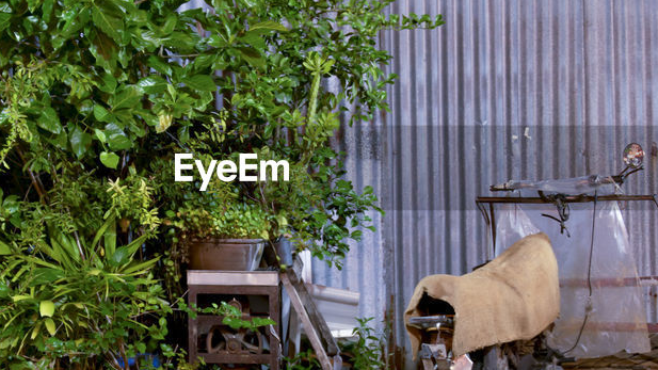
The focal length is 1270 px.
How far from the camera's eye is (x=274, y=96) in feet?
21.1

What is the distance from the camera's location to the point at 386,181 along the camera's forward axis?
7.46 m

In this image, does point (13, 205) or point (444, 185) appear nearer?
point (13, 205)

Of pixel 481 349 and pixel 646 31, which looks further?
pixel 646 31

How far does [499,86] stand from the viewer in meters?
7.47

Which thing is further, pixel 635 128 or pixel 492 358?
pixel 635 128

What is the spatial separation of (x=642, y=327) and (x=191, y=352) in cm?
222

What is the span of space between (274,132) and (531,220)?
149 cm

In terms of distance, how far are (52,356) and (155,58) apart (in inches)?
59.8

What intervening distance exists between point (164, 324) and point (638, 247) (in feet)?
9.84

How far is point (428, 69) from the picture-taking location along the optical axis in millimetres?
7462

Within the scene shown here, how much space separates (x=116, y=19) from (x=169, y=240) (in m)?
1.33

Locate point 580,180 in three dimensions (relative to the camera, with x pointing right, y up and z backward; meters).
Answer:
(1.23, 0.02, -6.18)

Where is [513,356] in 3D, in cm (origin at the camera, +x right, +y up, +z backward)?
(87, -81, -600)

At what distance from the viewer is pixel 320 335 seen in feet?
21.9

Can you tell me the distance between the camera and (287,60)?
655cm

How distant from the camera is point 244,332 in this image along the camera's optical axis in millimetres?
6508

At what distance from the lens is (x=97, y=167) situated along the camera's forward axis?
6.47 meters

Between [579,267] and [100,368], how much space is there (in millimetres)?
2476

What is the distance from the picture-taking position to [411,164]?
7.48 meters

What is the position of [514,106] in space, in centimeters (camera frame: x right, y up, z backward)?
(110, 47, -747)
